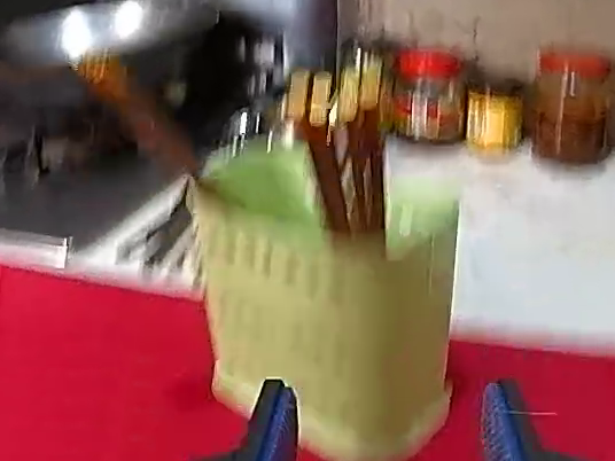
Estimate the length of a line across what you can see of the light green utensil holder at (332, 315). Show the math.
Physical span ~ 14.4 cm
Edges: (204, 301), (451, 312)
Span in pixels = sqrt((451 - 204)**2 + (312 - 301)**2) = 247 px
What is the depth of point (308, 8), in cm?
87.2
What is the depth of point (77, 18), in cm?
88.3
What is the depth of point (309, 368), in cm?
37.3
